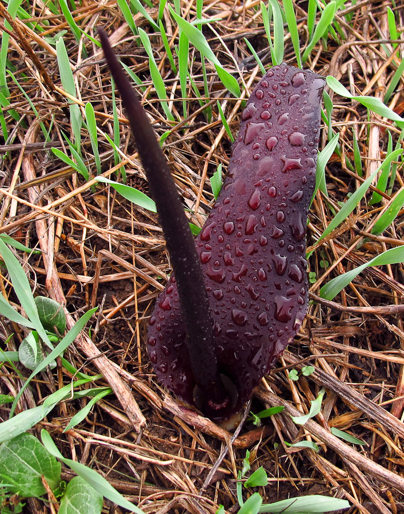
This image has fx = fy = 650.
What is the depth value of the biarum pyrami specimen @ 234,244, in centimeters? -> Roughly 29.1 centimeters from the viewpoint.
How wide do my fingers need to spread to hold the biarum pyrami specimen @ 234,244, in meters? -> Somewhere near 0.062 meters.
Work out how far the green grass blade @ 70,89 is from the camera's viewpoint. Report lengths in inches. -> That's 13.3 inches.
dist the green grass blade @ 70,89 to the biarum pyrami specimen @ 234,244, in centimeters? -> 12.6 centimeters or so.
